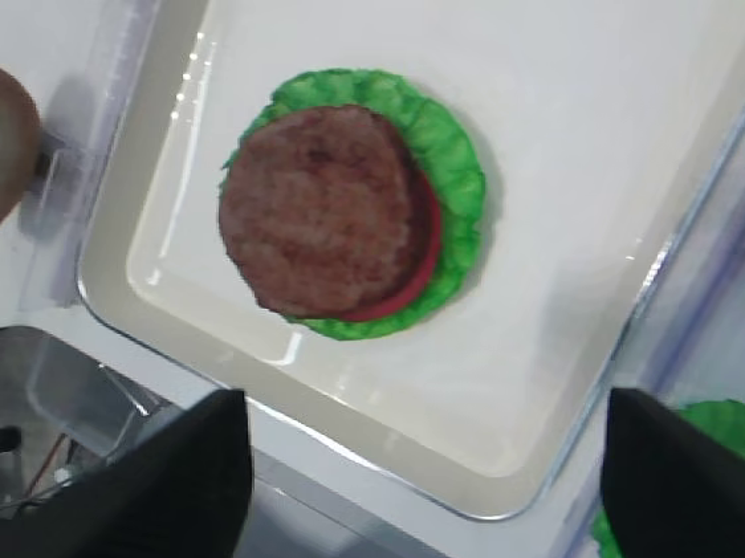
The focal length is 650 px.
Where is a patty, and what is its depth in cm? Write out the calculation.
Pixel: (325, 219)
Edge pixels: (290, 114), (355, 309)
Span in the image = sqrt((355 - 290)**2 + (309 - 114)**2) = 206 px
Actual span ~ 8.4 cm
Distance from the camera = focal length * actual span / span in the image = 650 * 8.4 / 206 = 26.5 cm
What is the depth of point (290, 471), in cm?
35.1
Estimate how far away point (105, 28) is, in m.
0.32
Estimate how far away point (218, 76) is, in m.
0.32
